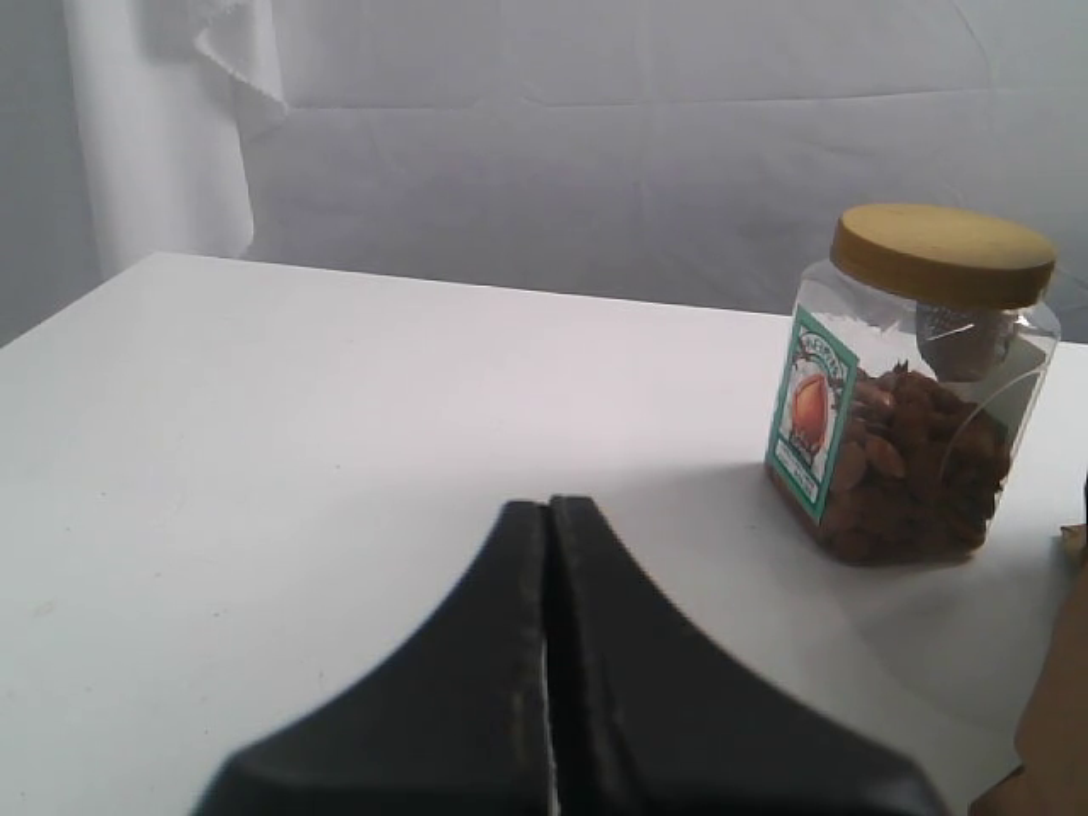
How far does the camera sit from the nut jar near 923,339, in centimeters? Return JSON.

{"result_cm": 33.9}

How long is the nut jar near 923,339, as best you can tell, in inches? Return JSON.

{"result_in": 6.5}

